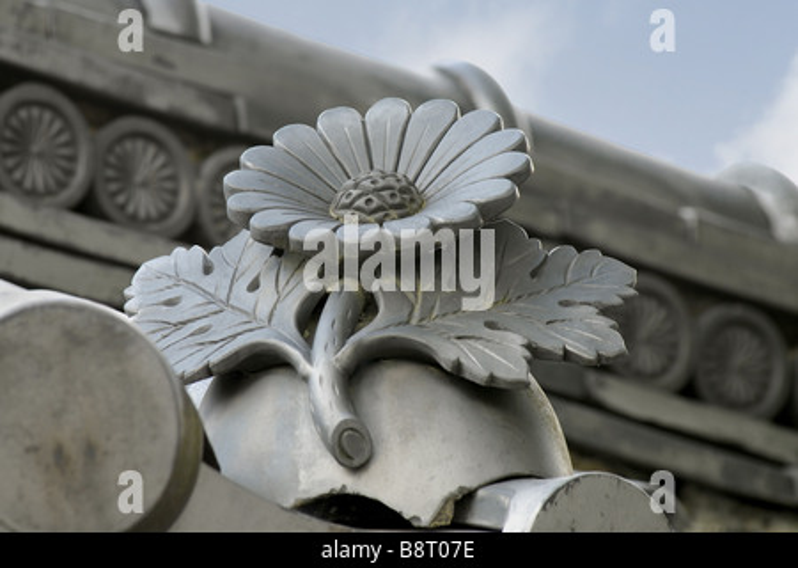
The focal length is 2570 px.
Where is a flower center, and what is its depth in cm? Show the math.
Pixel: (376, 197)
Opposite edges: (330, 205), (419, 194)
Apparent size = √((419 − 330)² + (205 − 194)²) = 90 px
Physical size ≈ 6.6 cm
Depth = focal length × physical size / apparent size = 2570 × 6.6 / 90 = 188.5 cm
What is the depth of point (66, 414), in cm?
147.2
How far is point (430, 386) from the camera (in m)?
1.810
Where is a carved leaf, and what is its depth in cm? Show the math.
Pixel: (513, 315)
Opposite edges: (339, 354), (630, 290)
Apparent size = √((630 − 339)² + (354 − 290)²) = 298 px
Physical size ≈ 21.4 cm
Depth = focal length × physical size / apparent size = 2570 × 21.4 / 298 = 184.6 cm
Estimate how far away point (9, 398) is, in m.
1.463
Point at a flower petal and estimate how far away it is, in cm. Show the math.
Pixel: (272, 189)
Opposite edges: (226, 178), (328, 203)
Apparent size = √((328 − 226)² + (203 − 178)²) = 105 px
Physical size ≈ 8.0 cm
Depth = focal length × physical size / apparent size = 2570 × 8.0 / 105 = 195.8 cm
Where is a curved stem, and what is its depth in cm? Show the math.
Pixel: (336, 382)
Opposite edges: (332, 293), (341, 464)
Apparent size = √((341 − 332)² + (464 − 293)²) = 171 px
Physical size ≈ 11.8 cm
Depth = focal length × physical size / apparent size = 2570 × 11.8 / 171 = 177.3 cm
